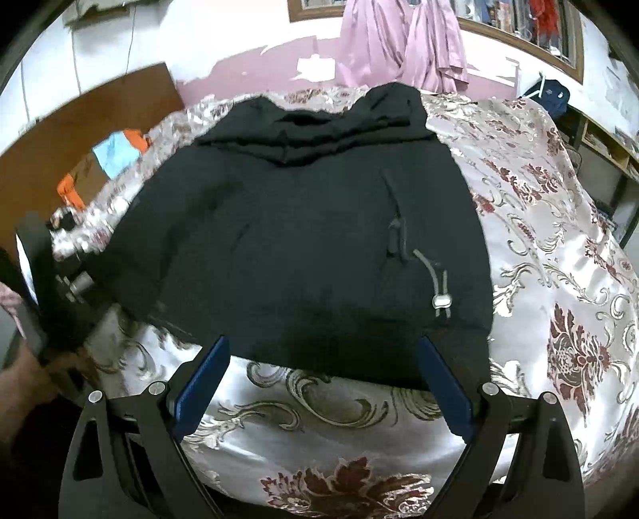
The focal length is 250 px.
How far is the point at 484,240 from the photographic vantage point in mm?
215

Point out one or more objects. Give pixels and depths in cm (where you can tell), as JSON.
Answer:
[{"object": "floral satin cover", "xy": [559, 239]}, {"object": "large black hooded jacket", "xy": [303, 239], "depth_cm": 24.4}]

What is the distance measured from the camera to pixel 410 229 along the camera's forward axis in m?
0.228

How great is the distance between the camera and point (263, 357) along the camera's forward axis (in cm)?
18.9

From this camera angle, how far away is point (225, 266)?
0.238 metres

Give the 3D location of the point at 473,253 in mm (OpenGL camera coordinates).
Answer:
(144, 14, -203)

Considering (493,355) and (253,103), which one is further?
(253,103)

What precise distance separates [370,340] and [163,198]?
36.6 cm

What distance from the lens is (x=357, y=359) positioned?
0.565ft

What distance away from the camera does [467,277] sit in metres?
0.186

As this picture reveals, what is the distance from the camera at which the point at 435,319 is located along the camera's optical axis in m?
0.174

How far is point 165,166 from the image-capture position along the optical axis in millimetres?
412

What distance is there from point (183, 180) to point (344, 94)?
35.64 inches

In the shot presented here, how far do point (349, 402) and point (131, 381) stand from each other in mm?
250

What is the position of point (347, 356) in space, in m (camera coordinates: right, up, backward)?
(0.020, -0.065, -0.175)

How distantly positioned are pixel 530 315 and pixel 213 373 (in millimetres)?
261

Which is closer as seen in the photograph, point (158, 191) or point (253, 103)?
point (158, 191)

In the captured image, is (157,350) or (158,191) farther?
(158,191)
